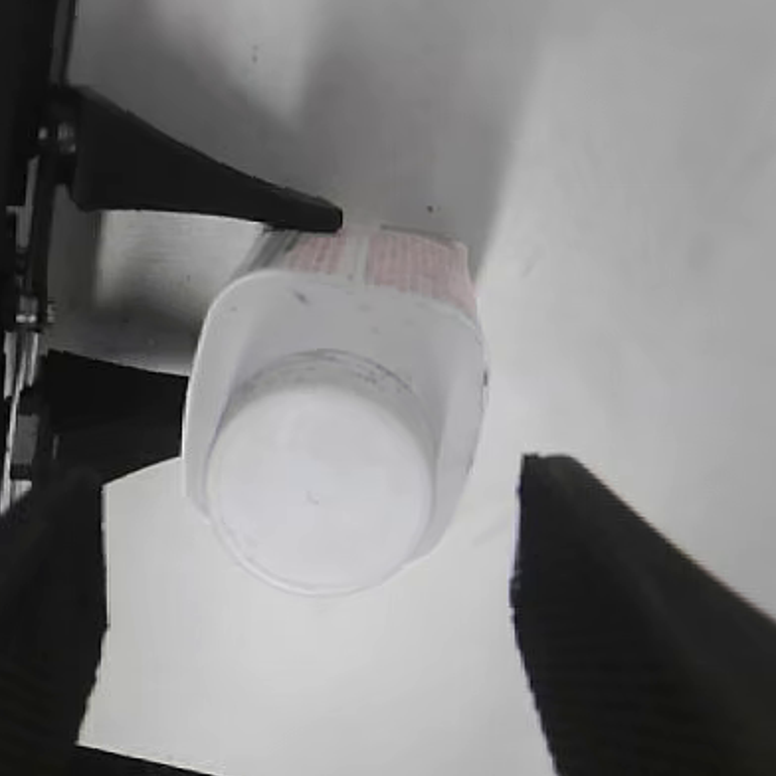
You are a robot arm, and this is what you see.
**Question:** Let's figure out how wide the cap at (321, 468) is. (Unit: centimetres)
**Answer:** around 3.8 cm

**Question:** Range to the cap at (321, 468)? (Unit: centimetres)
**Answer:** around 16.1 cm

